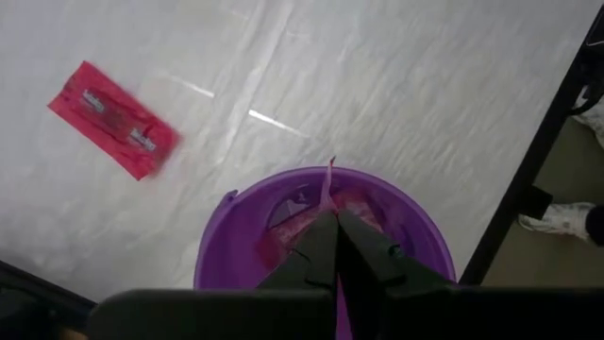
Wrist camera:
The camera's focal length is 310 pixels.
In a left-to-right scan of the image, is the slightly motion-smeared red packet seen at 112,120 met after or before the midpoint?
before

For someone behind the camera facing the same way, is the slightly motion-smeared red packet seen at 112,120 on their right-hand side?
no

